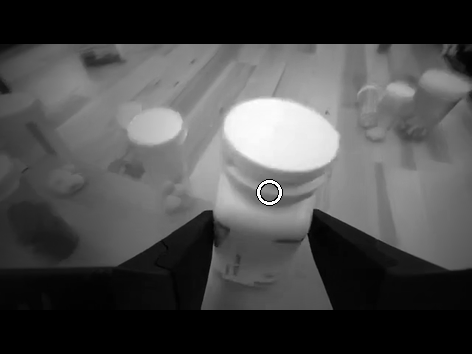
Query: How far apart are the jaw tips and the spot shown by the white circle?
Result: Distance is 3.8 cm.
